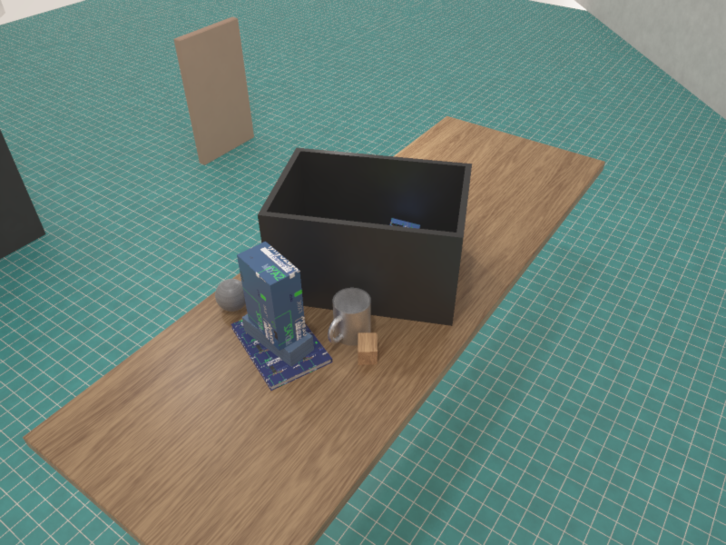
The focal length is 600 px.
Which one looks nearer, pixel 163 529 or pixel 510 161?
pixel 163 529

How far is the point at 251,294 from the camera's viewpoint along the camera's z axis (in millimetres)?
1068

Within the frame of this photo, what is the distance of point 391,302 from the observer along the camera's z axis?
118.9cm

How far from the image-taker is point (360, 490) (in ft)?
5.498

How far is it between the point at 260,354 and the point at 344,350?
15.8cm

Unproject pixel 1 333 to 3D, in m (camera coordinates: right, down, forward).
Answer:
(-1.298, 0.220, 2.151)

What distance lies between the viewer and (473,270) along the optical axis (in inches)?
52.25

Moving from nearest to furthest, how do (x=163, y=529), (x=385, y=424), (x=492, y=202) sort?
(x=163, y=529) → (x=385, y=424) → (x=492, y=202)

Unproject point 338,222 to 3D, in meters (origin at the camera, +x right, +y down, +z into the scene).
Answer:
(-0.045, -0.090, 1.091)

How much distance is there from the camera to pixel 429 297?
3.804 feet

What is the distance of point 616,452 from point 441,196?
3.326 feet

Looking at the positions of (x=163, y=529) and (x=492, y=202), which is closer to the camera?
(x=163, y=529)

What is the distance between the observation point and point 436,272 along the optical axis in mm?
1116

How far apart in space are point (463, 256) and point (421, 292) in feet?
0.821

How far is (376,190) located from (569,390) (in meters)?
1.051

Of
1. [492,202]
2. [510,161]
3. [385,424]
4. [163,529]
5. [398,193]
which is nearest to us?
[163,529]

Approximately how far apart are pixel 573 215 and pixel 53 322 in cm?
217.6

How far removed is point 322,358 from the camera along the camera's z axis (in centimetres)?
111.9

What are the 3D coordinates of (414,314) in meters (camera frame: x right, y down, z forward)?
(0.102, 0.084, 1.197)

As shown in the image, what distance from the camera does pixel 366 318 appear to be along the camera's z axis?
1.127 metres

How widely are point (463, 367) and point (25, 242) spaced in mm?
1894

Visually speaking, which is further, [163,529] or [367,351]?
[367,351]

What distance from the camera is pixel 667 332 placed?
212.9 centimetres
